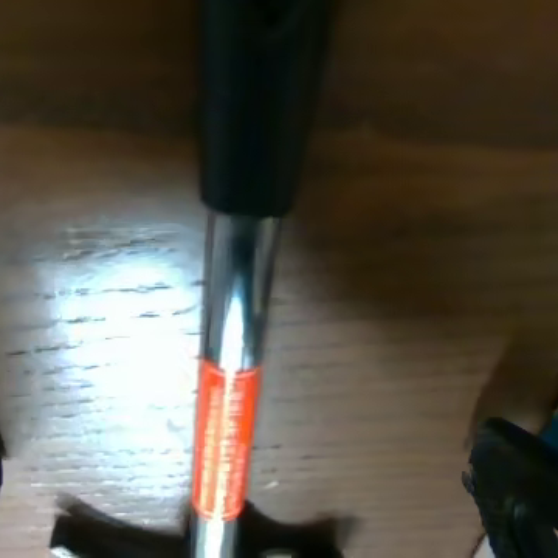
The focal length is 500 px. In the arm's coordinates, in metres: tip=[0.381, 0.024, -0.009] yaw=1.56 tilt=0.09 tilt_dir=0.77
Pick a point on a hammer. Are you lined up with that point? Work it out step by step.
Hammer: pixel (233, 386)
Spot straight below the gripper: (223, 461)
Gap right in the picture ~ 0.001 m
Gap up in the picture ~ 0.024 m
Picture right, in the arm's axes = (cos(yaw), sin(yaw)) = (cos(1.56), sin(1.56)) = (0.011, 1.000)
Picture up, in the arm's axes = (-sin(yaw), cos(yaw)) = (-1.000, 0.011)
Move = gap right * picture right + gap up * picture up = 0.001 * (0.011, 1.000) + 0.024 * (-1.000, 0.011) = (-0.024, 0.001) m
Target = tip + move = (0.381, 0.024) + (-0.024, 0.001) = (0.357, 0.025) m
Length of the move = sqrt((-0.024)**2 + 0.001**2) = 0.024 m
Lined up (within 0.02 m)? 0.024 >= 0.02, so no
